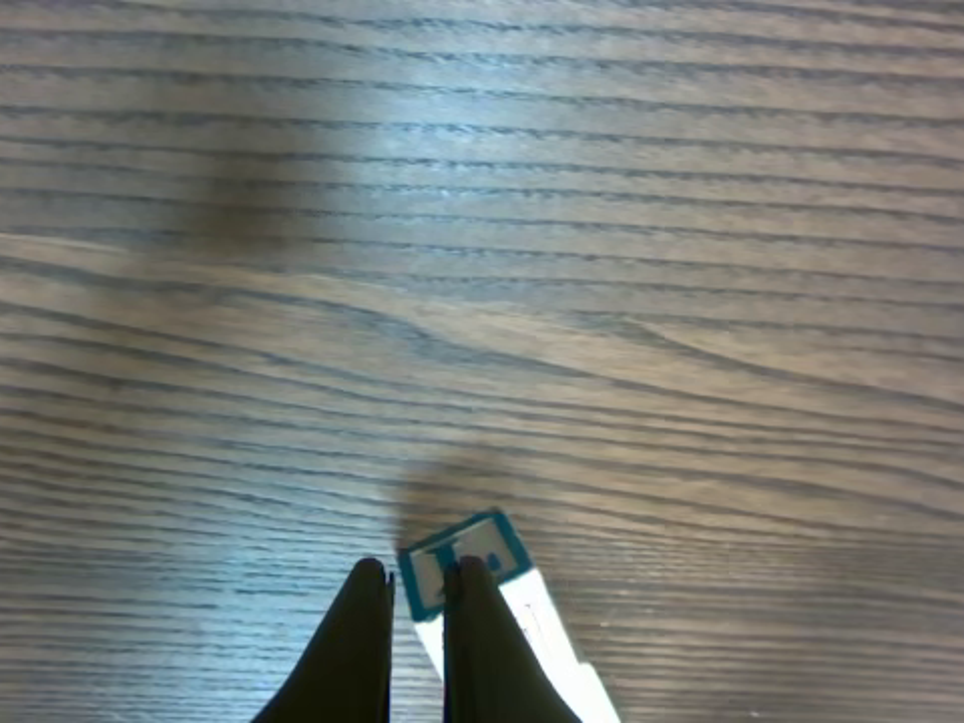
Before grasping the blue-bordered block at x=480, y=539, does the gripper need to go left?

no

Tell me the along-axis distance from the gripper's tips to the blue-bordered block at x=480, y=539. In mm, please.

53 mm

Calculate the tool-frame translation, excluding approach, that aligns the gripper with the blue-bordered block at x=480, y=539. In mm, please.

right: 18 mm; down: 36 mm

